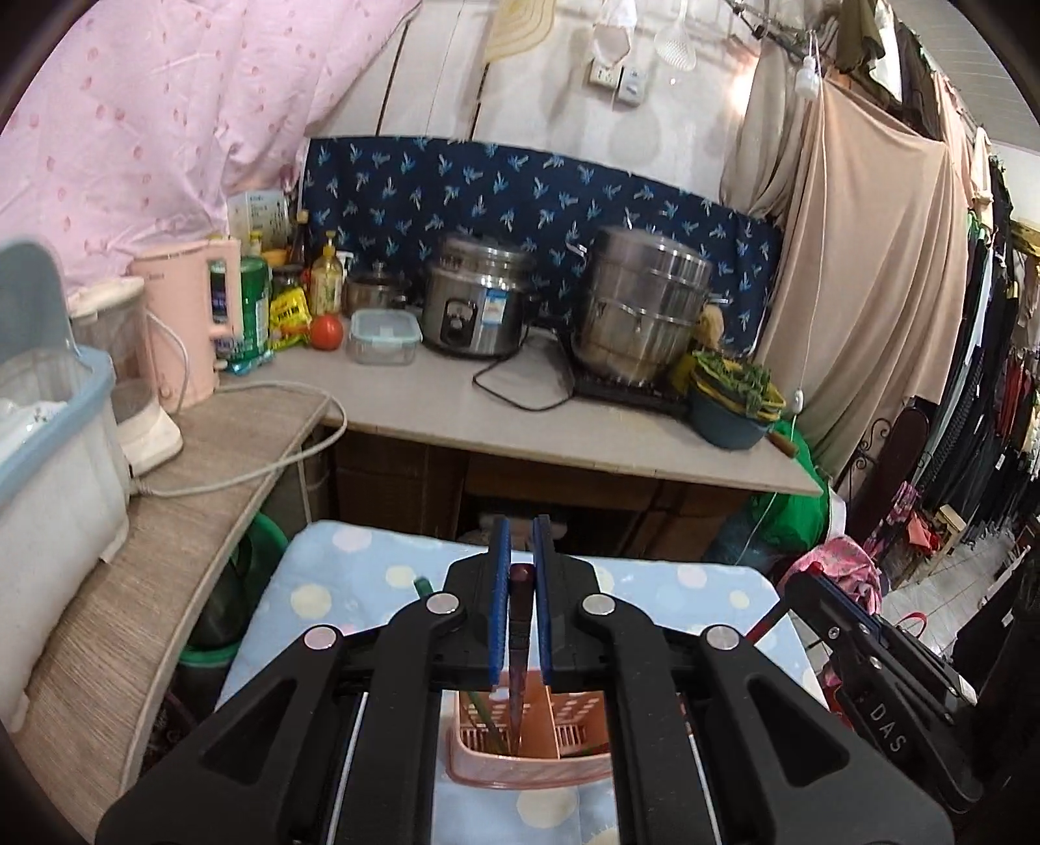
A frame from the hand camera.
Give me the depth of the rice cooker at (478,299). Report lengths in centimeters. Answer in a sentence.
The z-distance from the camera to the rice cooker at (478,299) is 81.3 centimeters.
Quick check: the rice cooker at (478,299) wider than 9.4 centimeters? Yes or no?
Yes.
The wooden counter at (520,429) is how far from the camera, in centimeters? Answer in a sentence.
The camera is separated from the wooden counter at (520,429) by 69.0 centimeters.
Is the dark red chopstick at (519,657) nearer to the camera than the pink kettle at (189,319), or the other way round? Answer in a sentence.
Of the pink kettle at (189,319) and the dark red chopstick at (519,657), the lower depth value goes to the dark red chopstick.
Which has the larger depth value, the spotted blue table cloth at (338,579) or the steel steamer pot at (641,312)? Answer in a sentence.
Of the spotted blue table cloth at (338,579) and the steel steamer pot at (641,312), the camera is farther from the steel steamer pot.
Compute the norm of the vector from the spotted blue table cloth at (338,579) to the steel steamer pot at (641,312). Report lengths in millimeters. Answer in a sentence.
The Euclidean distance from the spotted blue table cloth at (338,579) to the steel steamer pot at (641,312) measures 692 millimeters.
